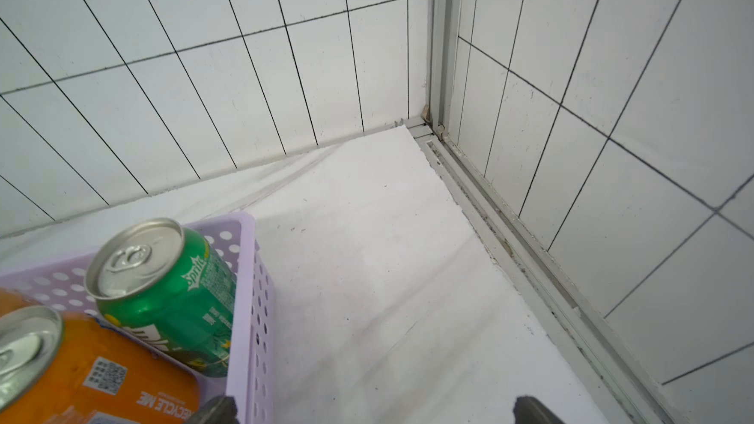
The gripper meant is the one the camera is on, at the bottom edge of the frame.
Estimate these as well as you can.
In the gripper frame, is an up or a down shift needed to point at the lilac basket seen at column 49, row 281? down
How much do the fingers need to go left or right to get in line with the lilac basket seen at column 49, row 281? left by 257 millimetres
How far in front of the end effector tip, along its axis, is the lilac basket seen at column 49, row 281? roughly 126 millimetres
